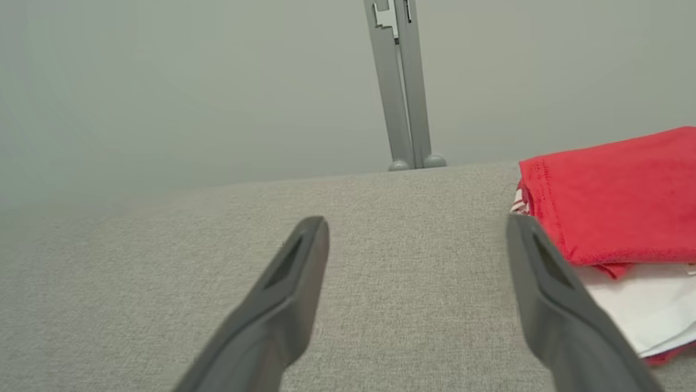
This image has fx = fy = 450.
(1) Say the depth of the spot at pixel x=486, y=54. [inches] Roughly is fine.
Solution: Close to 26 in.
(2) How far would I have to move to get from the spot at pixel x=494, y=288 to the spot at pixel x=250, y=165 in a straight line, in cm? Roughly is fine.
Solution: approx 62 cm
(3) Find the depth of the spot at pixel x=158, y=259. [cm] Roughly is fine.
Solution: I'd estimate 39 cm.
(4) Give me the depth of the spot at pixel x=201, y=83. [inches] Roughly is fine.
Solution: Depth: 30 in.
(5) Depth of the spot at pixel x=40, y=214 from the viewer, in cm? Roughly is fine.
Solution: About 55 cm from the camera.
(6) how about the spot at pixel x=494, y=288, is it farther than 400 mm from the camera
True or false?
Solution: false
